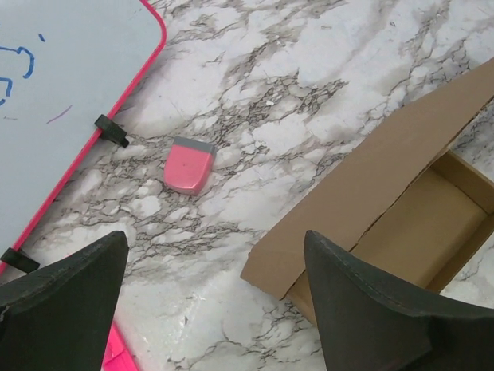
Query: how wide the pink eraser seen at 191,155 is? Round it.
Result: 5 centimeters
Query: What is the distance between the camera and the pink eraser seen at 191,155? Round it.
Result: 34 centimeters
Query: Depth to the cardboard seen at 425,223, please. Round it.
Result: 32 centimeters
